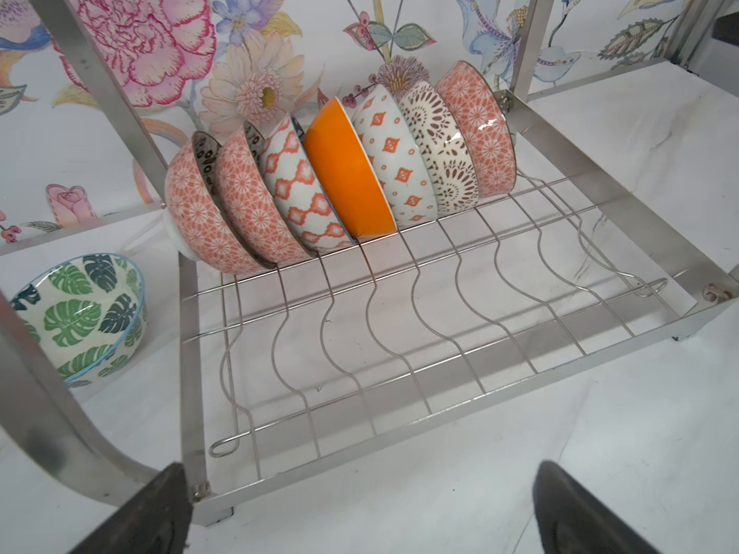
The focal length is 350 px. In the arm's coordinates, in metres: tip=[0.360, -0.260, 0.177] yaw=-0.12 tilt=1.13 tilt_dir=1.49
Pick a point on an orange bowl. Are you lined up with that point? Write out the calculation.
Orange bowl: pixel (349, 169)
Where the gripper would land if lowered straight down: (382, 537)
Error right in the picture ~ -0.013 m
Error up in the picture ~ 0.198 m
Picture right, in the arm's axes = (cos(yaw), sin(yaw)) = (cos(-0.12), sin(-0.12)) = (0.993, -0.120)
Picture up, in the arm's axes = (-sin(yaw), cos(yaw)) = (0.120, 0.993)
Move = error right * picture right + error up * picture up = -0.013 * (0.993, -0.120) + 0.198 * (0.120, 0.993) = (0.011, 0.198) m
Goal = tip + move = (0.360, -0.260) + (0.011, 0.198) = (0.371, -0.062) m
Length of the move = sqrt(0.011**2 + 0.198**2) = 0.198 m
Lined up (within 0.02 m)? 0.198 >= 0.02, so no
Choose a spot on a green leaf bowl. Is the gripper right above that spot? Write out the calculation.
Green leaf bowl: pixel (83, 316)
Where the gripper would land if lowered straight down: (382, 537)
Error right in the picture ~ -0.277 m
Error up in the picture ~ 0.164 m
Picture right, in the arm's axes = (cos(yaw), sin(yaw)) = (cos(-0.12), sin(-0.12)) = (0.993, -0.120)
Picture up, in the arm's axes = (-sin(yaw), cos(yaw)) = (0.120, 0.993)
Move = error right * picture right + error up * picture up = -0.277 * (0.993, -0.120) + 0.164 * (0.120, 0.993) = (-0.255, 0.196) m
Goal = tip + move = (0.360, -0.260) + (-0.255, 0.196) = (0.105, -0.064) m
Length of the move = sqrt((-0.255)**2 + 0.196**2) = 0.322 m
Lined up (within 0.02 m)? 0.322 >= 0.02, so no
